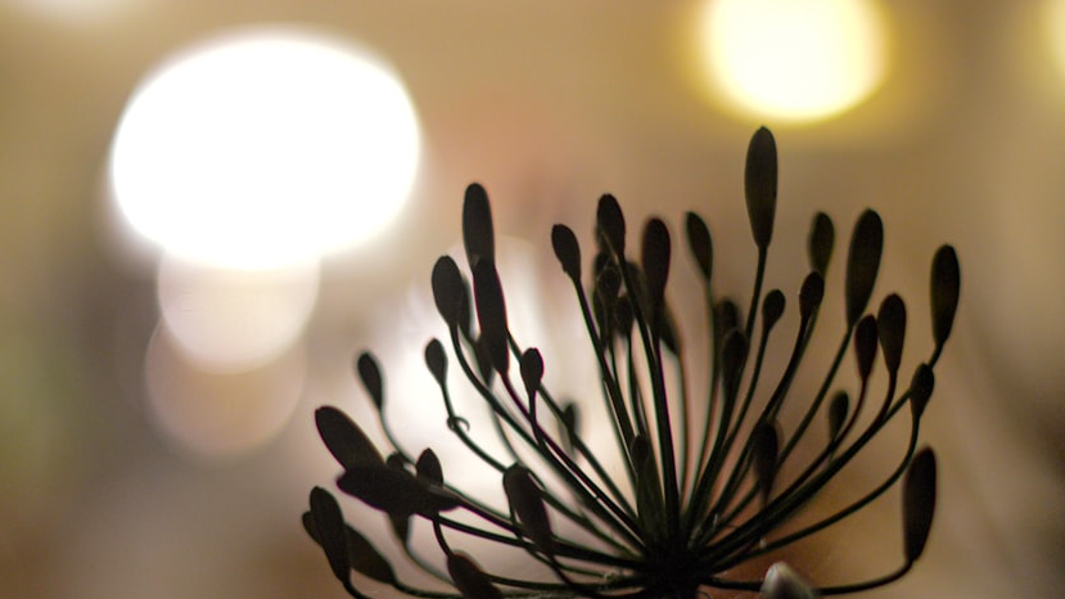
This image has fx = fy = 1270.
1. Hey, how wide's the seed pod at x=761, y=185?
0.6 centimetres
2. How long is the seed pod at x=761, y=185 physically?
2.2 centimetres
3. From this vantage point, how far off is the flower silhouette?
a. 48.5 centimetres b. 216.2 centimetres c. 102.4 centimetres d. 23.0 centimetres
d
